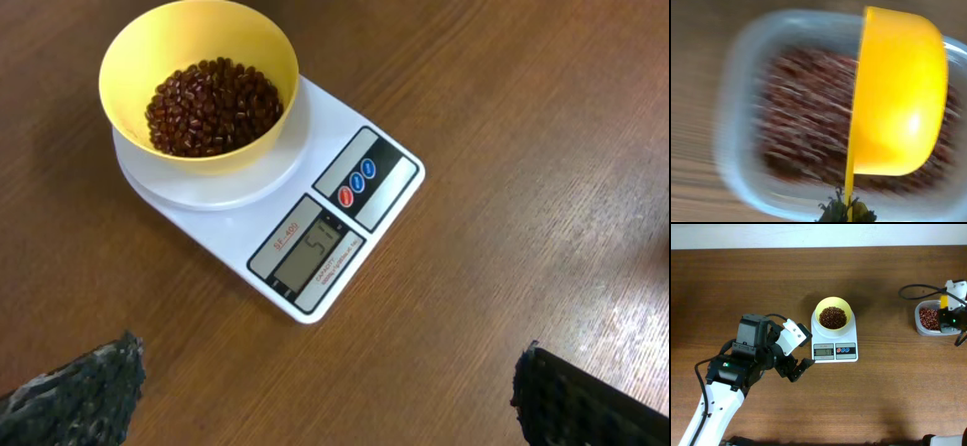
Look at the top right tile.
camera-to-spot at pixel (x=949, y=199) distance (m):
0.181
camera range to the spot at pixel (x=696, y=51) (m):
0.241
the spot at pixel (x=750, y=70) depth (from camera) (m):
0.169
